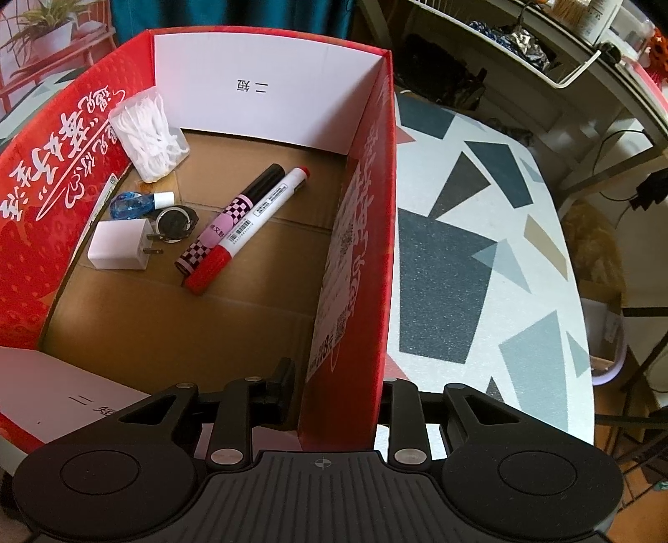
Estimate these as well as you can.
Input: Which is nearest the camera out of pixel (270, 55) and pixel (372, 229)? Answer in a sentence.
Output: Pixel (372, 229) sits closer.
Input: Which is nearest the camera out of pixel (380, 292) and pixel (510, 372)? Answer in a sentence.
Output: Pixel (380, 292) sits closer.
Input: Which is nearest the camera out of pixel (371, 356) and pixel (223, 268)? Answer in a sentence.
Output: Pixel (371, 356) sits closer.
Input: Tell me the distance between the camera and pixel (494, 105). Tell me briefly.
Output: Estimated at 77.5 cm.
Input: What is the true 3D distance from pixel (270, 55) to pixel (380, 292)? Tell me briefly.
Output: Roughly 24.1 cm.
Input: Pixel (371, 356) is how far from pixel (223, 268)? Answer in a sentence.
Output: I get 16.7 cm.
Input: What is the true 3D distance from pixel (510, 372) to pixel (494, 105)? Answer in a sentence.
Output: It comes to 97.3 cm.
